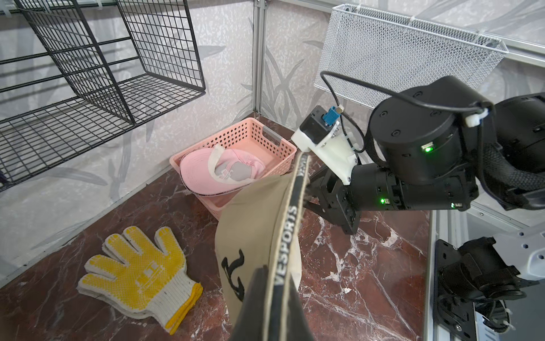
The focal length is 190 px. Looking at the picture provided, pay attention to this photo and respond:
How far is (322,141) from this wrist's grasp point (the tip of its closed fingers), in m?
0.167

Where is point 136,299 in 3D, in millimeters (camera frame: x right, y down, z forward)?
(-249, 224, 351)

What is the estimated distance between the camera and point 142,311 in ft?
1.130

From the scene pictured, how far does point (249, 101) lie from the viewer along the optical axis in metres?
0.843

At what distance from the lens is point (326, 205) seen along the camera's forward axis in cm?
25.6

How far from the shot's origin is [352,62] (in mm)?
577

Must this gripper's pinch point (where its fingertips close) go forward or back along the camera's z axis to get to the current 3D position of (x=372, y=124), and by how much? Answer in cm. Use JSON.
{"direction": "forward", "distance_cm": 8.0}

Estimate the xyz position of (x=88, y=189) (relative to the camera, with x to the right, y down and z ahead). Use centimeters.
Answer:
(-42.7, 4.3, 44.5)

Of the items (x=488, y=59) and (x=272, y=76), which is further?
(x=272, y=76)

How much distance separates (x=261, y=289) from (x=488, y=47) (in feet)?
2.061

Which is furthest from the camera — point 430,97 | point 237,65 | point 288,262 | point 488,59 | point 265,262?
point 237,65

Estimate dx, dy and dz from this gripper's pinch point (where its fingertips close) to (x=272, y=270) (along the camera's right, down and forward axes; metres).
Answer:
(0.000, -0.017, -0.028)

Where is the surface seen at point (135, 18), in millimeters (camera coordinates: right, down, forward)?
(-257, -267, 361)

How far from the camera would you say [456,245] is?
0.502 metres

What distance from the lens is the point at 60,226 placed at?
42.8cm

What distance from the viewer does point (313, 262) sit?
441mm

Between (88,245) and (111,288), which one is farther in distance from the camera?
(88,245)

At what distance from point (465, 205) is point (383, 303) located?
12.64 inches

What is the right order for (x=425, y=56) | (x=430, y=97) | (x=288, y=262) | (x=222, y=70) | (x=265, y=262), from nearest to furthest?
(x=288, y=262) < (x=265, y=262) < (x=430, y=97) < (x=425, y=56) < (x=222, y=70)

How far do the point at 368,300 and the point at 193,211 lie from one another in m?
0.445

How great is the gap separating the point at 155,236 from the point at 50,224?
216 millimetres

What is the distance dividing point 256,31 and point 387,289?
814 millimetres

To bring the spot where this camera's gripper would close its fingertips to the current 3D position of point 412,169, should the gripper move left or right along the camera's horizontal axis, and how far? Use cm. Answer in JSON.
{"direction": "right", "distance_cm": 12.1}

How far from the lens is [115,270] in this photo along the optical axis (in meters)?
0.378

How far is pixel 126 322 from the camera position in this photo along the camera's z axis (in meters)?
0.342

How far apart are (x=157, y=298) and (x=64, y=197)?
0.296 meters

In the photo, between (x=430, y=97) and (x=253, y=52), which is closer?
(x=430, y=97)
